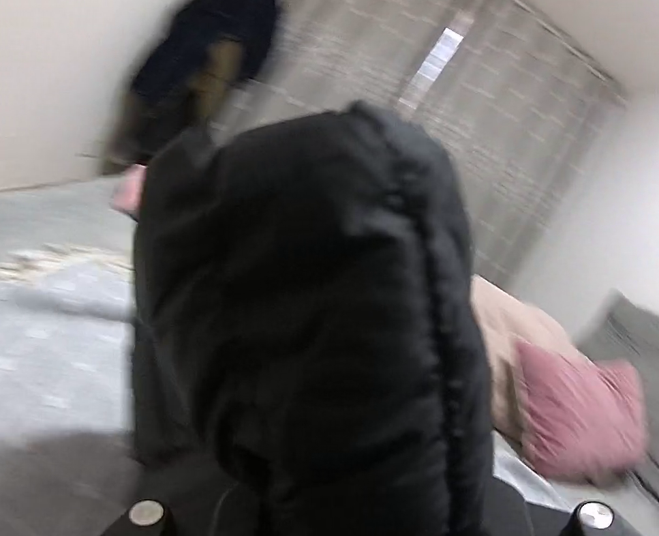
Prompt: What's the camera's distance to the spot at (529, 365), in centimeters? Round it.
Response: 93

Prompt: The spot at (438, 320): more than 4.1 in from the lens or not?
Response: no

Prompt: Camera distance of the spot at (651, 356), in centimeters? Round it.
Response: 139

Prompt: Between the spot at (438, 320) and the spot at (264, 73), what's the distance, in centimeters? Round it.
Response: 243

